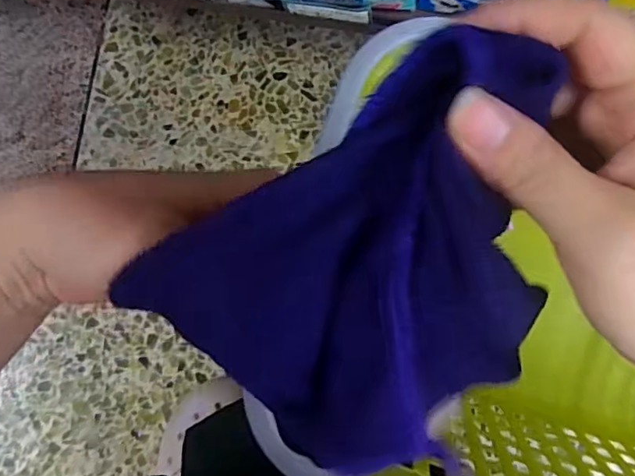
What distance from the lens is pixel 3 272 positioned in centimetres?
18.6

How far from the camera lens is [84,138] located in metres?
0.552

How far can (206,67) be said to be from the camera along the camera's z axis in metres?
0.538

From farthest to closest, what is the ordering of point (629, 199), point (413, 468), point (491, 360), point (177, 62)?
point (177, 62)
point (413, 468)
point (491, 360)
point (629, 199)

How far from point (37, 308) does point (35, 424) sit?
1.394 feet

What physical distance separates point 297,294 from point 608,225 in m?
0.082

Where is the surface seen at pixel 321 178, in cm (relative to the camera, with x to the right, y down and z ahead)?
(0.2, -1.6, 13.9)

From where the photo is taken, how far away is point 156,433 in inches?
21.54

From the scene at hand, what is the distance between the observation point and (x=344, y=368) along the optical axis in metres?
0.144

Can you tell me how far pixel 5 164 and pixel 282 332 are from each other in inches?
20.60

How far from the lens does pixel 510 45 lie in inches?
4.39

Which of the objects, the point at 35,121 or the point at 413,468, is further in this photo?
the point at 35,121

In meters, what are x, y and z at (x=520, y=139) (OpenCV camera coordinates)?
(0.051, -0.025, 0.123)

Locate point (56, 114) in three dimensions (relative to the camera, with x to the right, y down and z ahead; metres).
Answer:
(-0.261, -0.128, 0.555)

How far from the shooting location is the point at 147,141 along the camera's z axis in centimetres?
54.6

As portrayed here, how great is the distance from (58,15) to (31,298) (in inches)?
18.54

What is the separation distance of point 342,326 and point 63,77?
1.718ft

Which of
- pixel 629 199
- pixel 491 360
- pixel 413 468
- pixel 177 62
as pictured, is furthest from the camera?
pixel 177 62

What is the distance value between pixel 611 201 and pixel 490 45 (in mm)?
47

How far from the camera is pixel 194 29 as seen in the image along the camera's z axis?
539 millimetres

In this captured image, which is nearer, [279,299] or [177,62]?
[279,299]

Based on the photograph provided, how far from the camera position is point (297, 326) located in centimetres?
14.7

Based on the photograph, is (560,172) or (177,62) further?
(177,62)
